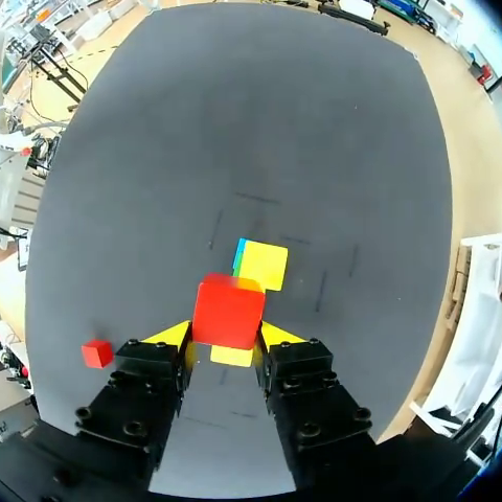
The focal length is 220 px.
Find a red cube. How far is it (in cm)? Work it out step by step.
Location: (230, 302)
Opposite edges: (196, 306), (262, 317)
Apparent span = sqrt((262 - 196)^2 + (317 - 306)^2) = 67 px
Actual span: about 3.0 cm
Depth = focal length * actual span / apparent span = 220 * 3.0 / 67 = 9.9 cm
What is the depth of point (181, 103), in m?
0.263
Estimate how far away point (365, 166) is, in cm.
23.0
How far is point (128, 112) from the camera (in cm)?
27.3
